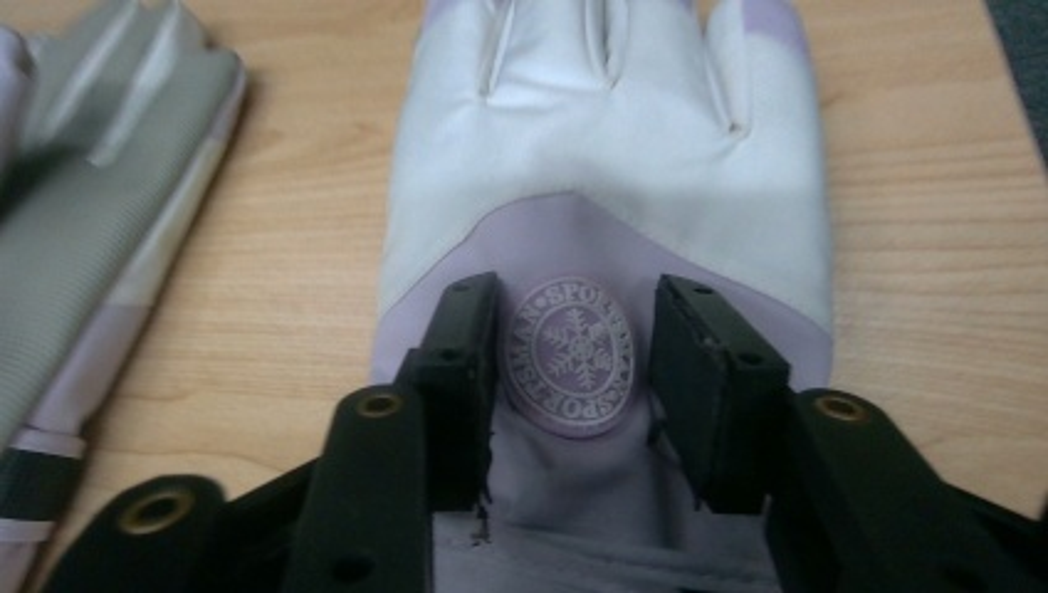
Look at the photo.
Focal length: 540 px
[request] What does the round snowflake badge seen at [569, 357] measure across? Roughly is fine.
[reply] 0.02 m
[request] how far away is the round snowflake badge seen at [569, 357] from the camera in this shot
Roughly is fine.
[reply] 0.10 m
